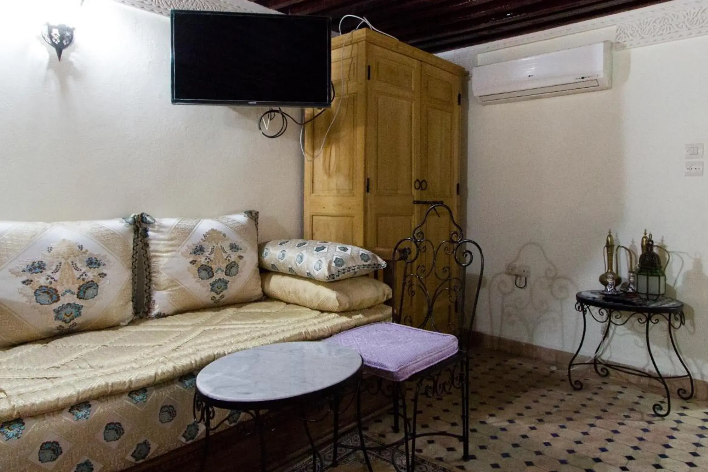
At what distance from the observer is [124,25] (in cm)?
249

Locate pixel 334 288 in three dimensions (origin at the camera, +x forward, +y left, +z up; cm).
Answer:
(248, 10, -27)

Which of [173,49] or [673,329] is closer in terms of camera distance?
[173,49]

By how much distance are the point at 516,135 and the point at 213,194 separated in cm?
223

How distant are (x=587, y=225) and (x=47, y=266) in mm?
3143

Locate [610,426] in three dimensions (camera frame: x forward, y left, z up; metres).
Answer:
(2.54, -1.32, -0.98)

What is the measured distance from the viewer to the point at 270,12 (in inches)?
127

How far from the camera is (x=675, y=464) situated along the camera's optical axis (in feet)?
7.11

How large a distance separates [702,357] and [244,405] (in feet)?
9.42

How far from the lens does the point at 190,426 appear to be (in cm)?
173

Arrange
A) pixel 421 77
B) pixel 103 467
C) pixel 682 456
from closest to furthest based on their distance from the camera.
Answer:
pixel 103 467 → pixel 682 456 → pixel 421 77

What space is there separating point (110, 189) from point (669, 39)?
331cm

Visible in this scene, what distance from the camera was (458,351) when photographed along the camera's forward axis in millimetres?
2162

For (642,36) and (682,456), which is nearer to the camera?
(682,456)

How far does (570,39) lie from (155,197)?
9.39 ft

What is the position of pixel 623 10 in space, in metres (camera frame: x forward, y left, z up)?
(3.09, -1.71, 1.43)

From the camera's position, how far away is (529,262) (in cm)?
363

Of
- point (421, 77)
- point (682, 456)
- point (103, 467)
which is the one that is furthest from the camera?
point (421, 77)

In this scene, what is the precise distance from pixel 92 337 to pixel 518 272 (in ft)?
9.31

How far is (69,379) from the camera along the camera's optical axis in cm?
157

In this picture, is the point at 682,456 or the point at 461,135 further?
the point at 461,135

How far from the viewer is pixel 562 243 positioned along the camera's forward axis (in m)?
3.46

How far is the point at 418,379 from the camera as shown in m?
1.95
